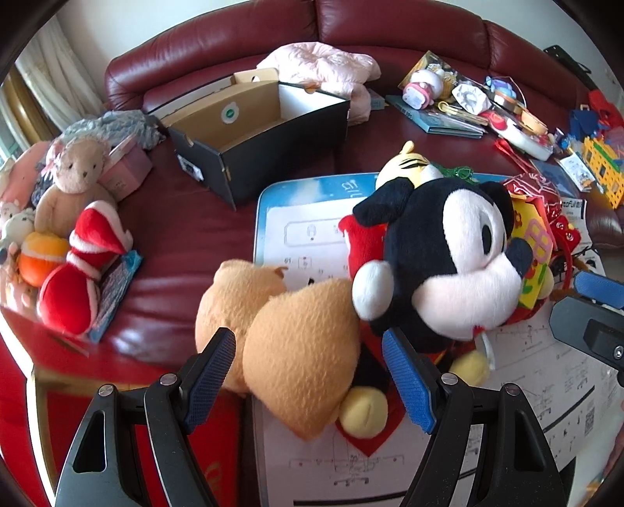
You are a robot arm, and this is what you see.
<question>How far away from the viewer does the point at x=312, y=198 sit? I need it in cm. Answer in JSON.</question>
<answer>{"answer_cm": 37.3}</answer>
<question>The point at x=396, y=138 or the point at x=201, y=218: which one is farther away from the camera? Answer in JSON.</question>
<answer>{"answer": "point at x=396, y=138"}</answer>
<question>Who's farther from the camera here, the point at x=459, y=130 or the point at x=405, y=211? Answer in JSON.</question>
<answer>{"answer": "point at x=459, y=130"}</answer>
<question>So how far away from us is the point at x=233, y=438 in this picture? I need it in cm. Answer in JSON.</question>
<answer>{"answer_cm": 21.1}</answer>
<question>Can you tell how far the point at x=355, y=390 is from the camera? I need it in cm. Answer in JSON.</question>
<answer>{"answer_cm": 14.9}</answer>
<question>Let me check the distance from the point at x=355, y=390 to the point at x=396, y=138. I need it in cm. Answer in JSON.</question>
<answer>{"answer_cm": 55.1}</answer>
